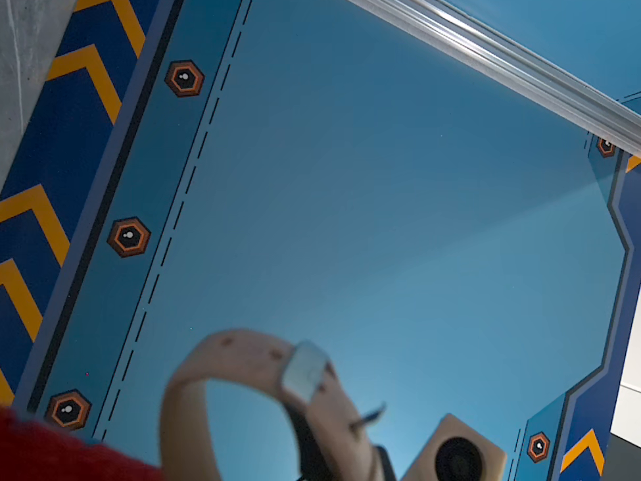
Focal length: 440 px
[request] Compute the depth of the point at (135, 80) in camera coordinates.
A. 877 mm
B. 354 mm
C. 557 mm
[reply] C
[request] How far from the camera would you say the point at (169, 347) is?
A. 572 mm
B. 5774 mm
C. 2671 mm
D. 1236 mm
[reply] A
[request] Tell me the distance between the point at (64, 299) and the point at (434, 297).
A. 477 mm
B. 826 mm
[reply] A
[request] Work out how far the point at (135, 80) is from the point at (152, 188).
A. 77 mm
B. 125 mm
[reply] B
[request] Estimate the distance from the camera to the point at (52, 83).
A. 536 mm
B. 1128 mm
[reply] A
